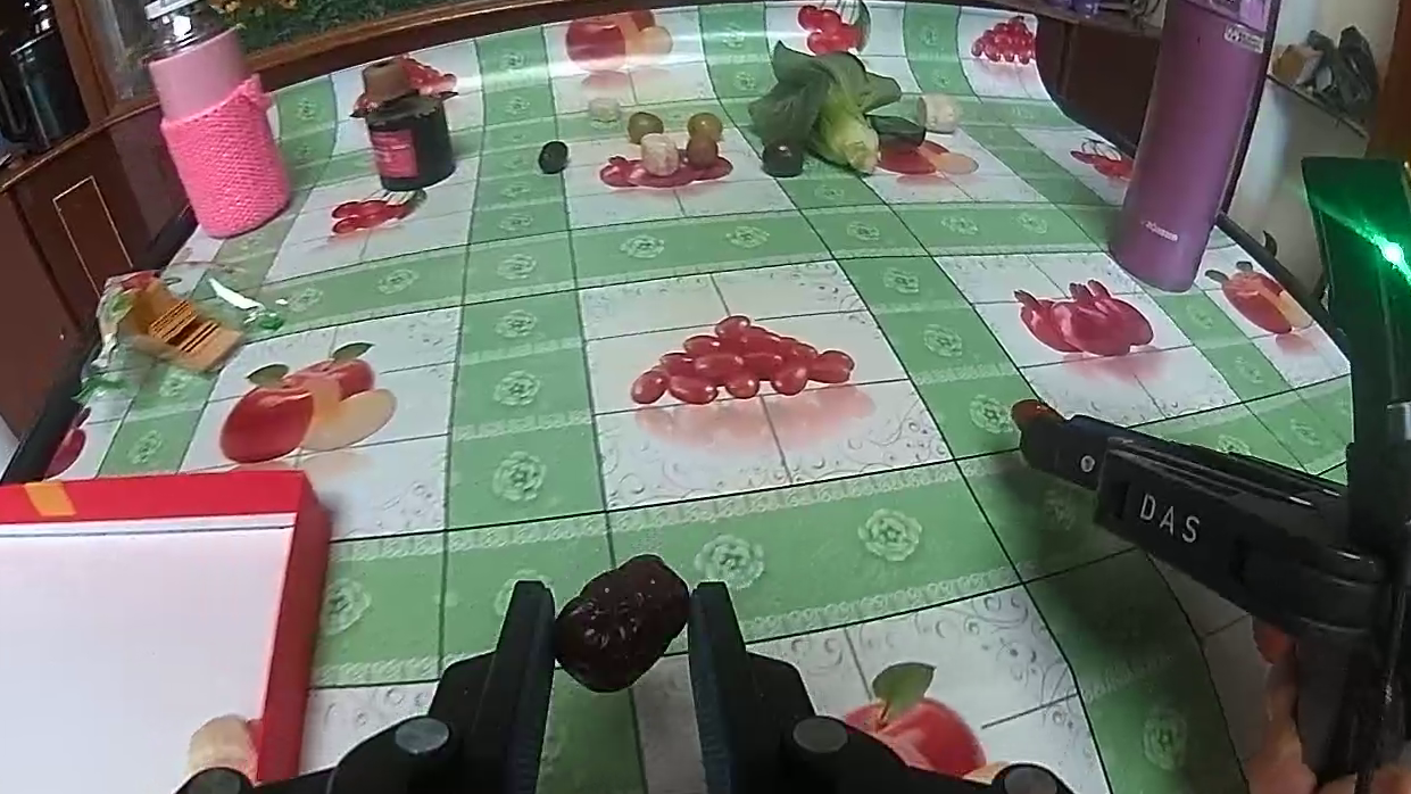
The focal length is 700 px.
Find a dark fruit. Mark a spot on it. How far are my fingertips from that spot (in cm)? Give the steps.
Where the fingertips would meet: pixel (619, 602), depth: about 13.1 cm
Dark fruit: pixel (624, 618), depth: about 11.6 cm
Ahead = object depth - fingertip depth = 11.6 - 13.1 = -1.5 cm
Right of the fingertips: about 0.1 cm
Down from the fingertips: about -0.1 cm
Straight-line distance = sqrt(ahead^2 + right^2 + down^2) = sqrt((-1.5)^2 + 0.1^2 + (-0.1)^2) = 1.5 cm
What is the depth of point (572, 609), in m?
0.118
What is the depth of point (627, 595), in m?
0.119
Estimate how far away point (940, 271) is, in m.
0.341
